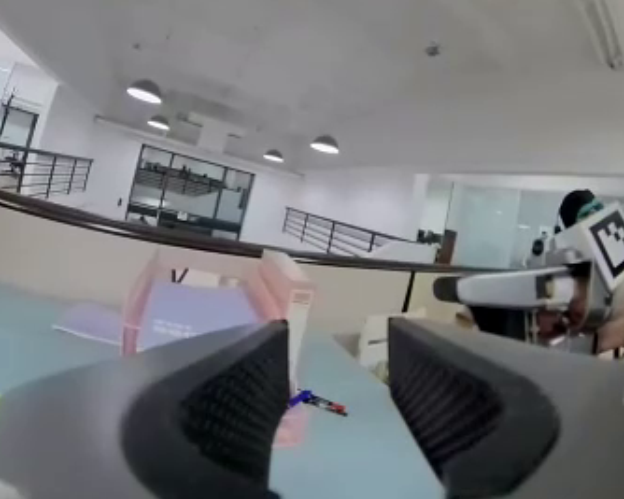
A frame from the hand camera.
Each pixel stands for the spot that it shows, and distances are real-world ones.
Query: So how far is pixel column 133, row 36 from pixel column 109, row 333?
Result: 4.93 m
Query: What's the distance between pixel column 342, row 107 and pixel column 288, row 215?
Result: 3.13 m
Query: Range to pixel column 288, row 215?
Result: 7.13 m
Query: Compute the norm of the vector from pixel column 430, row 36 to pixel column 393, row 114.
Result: 1.94 m
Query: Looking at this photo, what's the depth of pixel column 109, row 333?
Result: 0.70 m
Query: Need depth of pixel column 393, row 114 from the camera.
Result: 4.51 m
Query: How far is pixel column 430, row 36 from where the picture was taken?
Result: 2.58 m
